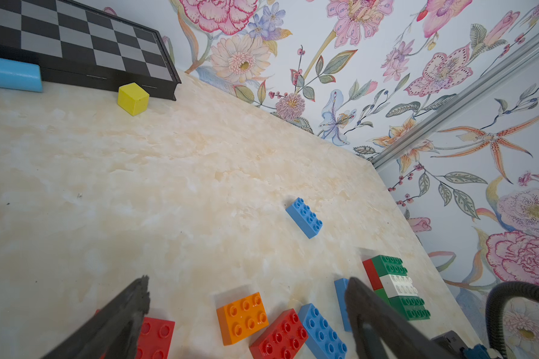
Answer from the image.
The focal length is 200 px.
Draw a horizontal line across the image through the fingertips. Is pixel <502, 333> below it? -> Yes.
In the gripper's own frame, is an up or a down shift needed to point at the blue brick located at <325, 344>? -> Go down.
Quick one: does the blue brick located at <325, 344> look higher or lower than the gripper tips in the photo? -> The blue brick located at <325, 344> is lower in the photo.
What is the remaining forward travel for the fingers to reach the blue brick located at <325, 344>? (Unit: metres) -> It's 0.066 m.
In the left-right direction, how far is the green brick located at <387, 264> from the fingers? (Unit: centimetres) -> 24.9 cm right, approximately.
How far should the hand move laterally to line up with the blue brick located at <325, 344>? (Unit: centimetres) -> Maybe 9.2 cm right.
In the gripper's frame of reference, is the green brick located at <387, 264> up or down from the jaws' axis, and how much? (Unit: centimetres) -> Move 20.6 cm down.
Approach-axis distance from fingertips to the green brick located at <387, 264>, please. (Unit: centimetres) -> Around 19.1 cm to go.
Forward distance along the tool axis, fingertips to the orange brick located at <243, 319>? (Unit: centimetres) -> I'd say 6.0 cm.
